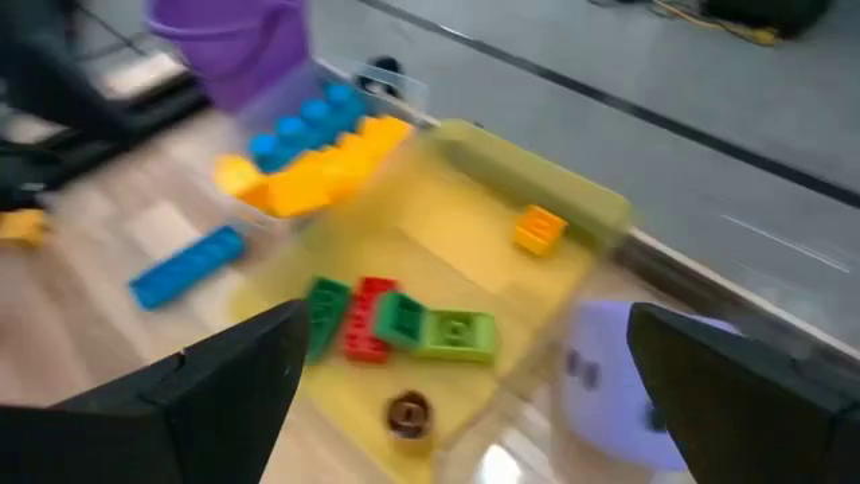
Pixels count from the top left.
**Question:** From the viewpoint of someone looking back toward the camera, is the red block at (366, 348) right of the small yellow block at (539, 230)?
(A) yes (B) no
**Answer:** (A) yes

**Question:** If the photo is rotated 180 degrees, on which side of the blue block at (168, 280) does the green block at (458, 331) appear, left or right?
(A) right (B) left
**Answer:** (B) left

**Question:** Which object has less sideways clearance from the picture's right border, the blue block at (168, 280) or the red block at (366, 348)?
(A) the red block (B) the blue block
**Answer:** (A) the red block

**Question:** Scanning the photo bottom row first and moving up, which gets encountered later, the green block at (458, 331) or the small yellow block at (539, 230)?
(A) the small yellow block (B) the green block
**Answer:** (A) the small yellow block

